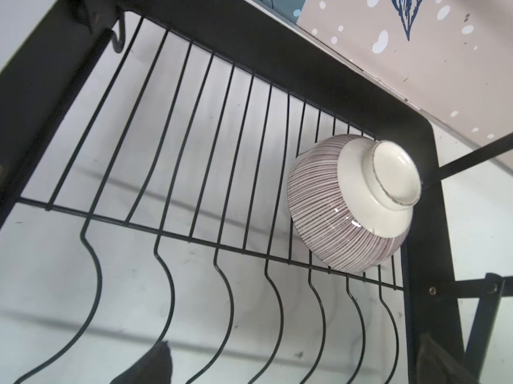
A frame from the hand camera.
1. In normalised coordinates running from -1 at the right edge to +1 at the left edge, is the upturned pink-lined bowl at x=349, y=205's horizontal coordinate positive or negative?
negative
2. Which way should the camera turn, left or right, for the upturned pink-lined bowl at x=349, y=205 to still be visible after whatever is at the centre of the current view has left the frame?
right
